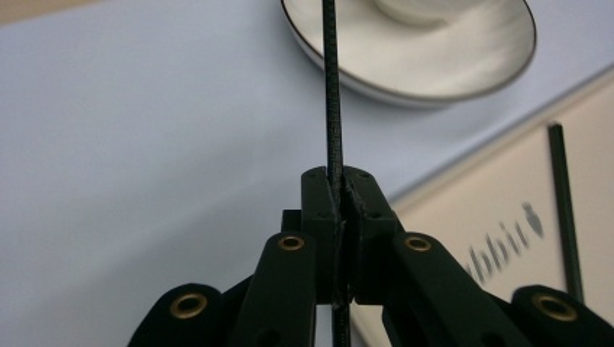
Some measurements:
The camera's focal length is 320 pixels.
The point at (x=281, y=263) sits 0.06 metres from the camera.
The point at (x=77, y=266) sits 0.16 metres from the camera.
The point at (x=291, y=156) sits 0.19 metres from the camera.
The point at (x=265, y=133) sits 0.20 metres from the camera.
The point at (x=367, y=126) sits 0.21 metres from the camera.
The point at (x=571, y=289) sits 0.17 metres from the camera.
